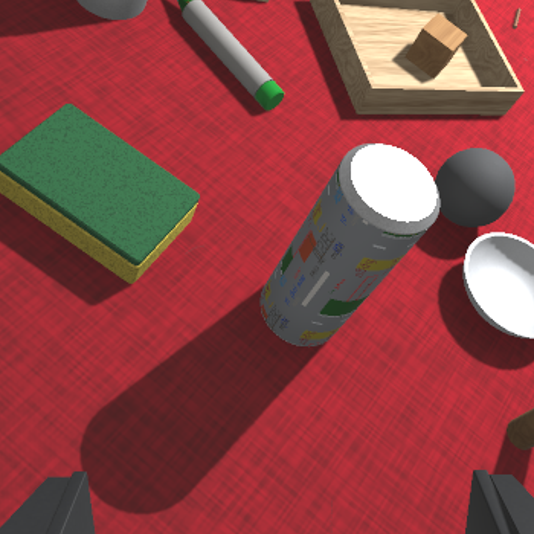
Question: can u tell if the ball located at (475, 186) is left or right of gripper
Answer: Right.

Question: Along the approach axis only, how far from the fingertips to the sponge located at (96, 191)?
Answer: 30.0 cm.

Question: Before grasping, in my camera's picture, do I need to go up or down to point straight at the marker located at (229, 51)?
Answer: Up.

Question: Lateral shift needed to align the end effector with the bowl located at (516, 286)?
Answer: Right by 17.2 cm.

